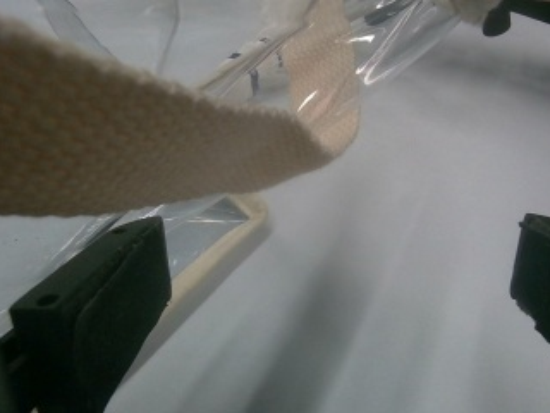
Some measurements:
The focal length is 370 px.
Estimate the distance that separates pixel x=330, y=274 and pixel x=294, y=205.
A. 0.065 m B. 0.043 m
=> B.
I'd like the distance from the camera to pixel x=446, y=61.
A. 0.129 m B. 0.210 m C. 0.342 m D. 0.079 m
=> C.
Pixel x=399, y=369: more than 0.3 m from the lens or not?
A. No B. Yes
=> A.
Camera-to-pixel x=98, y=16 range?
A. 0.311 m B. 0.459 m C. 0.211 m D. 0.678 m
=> A.
